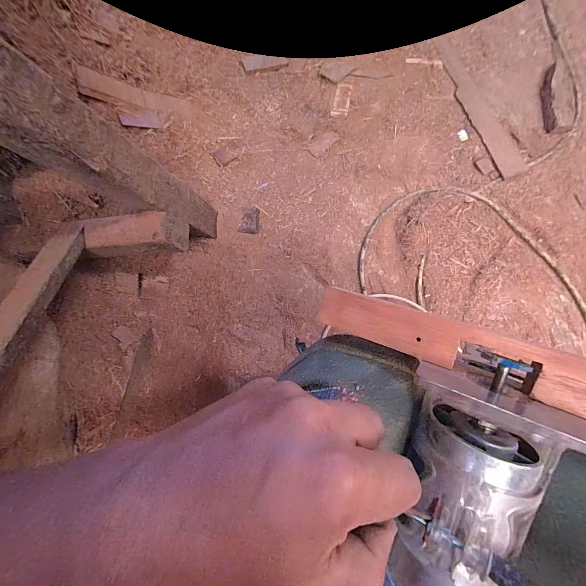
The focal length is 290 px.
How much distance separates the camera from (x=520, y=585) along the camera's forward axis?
0.139 m

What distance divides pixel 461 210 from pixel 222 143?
53.2 cm

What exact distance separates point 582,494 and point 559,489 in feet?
0.050

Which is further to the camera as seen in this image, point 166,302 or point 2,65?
point 166,302

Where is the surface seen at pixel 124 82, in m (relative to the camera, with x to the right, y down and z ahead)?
(-0.311, -0.389, 0.544)

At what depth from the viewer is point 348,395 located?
200mm

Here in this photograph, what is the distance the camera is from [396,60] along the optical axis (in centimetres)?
72.5

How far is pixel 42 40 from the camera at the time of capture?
458 millimetres

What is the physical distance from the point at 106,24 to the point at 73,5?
0.048 metres

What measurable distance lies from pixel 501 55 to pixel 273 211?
2.213 feet

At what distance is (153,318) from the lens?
0.618 metres

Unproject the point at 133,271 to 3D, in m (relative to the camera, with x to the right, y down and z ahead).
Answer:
(-0.314, -0.042, 0.581)

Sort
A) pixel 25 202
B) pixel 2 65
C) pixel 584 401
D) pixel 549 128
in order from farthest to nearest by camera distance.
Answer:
pixel 549 128
pixel 25 202
pixel 2 65
pixel 584 401

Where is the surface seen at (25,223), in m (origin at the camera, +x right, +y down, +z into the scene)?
(-0.445, -0.115, 0.488)

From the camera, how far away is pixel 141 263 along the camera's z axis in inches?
22.51

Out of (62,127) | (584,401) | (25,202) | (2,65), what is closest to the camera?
(584,401)

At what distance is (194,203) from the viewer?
1.701ft

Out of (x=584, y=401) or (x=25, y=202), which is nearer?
(x=584, y=401)

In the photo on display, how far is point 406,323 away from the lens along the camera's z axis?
0.672ft

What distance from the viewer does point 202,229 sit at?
552 mm

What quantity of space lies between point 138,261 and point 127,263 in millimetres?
24

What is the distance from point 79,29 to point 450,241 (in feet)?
2.489

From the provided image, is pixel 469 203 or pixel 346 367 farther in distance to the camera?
pixel 469 203
